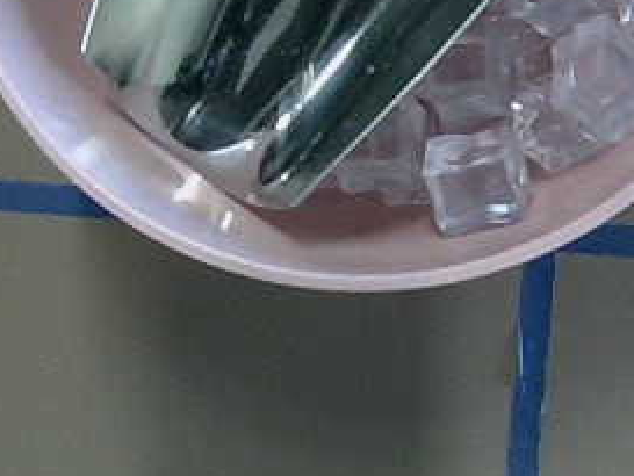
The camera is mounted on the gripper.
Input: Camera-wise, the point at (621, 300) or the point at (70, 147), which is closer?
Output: the point at (70, 147)
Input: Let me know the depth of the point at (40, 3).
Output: roughly 28.7cm
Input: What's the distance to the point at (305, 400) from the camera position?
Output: roughly 34.3cm
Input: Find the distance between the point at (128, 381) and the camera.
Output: roughly 35.5cm
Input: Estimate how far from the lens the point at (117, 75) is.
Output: roughly 28.5cm
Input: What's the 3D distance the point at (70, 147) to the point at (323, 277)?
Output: roughly 6.9cm
